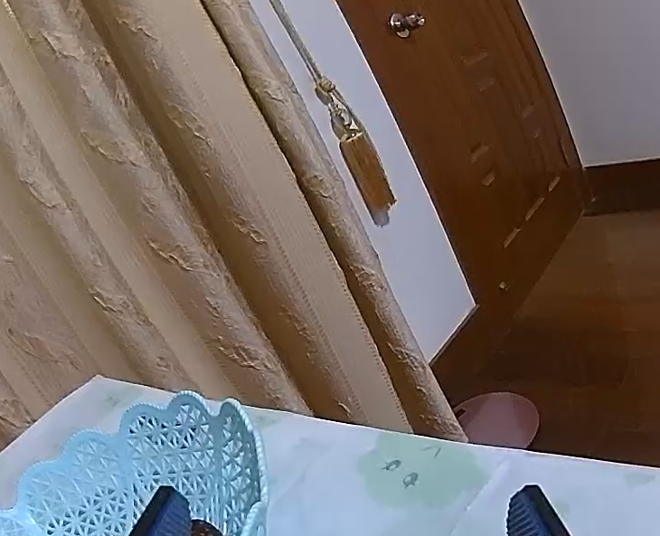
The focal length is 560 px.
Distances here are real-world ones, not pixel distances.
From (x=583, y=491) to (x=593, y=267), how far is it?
181.5 cm

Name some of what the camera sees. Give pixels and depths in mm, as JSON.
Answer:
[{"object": "basket", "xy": [98, 484], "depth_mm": 274}]

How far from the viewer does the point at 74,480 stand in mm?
274

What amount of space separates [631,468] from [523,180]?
5.878 ft

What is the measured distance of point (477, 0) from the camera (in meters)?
1.752

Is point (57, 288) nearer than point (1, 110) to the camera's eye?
No

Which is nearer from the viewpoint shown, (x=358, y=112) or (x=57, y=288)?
(x=57, y=288)

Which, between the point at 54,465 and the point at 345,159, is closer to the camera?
the point at 54,465

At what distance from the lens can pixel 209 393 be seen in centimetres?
89.2

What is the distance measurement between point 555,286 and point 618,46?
98.2cm

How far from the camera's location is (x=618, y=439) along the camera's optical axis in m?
1.091

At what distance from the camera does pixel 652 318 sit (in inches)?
54.86

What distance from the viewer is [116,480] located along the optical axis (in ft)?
0.901

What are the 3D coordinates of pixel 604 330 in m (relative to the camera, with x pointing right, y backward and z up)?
(0.788, -1.458, -0.159)

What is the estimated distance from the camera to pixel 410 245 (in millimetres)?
1395

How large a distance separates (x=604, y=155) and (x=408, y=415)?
157.5 cm

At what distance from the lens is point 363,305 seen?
40.53 inches

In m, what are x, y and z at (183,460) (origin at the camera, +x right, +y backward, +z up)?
(-0.075, -0.260, -0.095)
